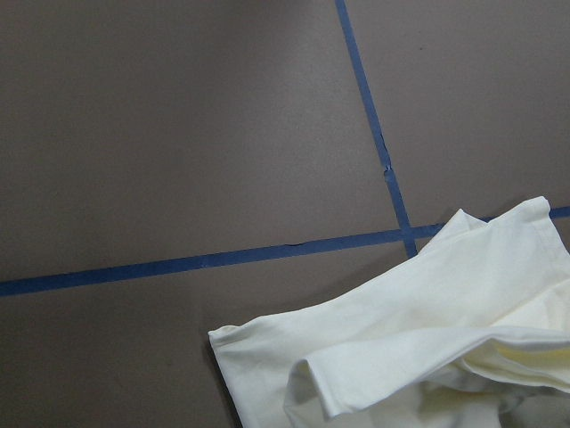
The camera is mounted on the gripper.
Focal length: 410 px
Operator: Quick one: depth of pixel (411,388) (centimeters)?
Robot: 29.9 centimeters from the camera.
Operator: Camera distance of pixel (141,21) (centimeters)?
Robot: That's 36.4 centimeters.
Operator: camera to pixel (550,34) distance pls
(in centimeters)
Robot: About 45.7 centimeters.
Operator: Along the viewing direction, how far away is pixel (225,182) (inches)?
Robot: It's 12.9 inches away.
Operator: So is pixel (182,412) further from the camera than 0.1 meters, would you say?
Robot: yep
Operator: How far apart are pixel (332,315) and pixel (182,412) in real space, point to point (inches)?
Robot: About 4.7 inches apart.
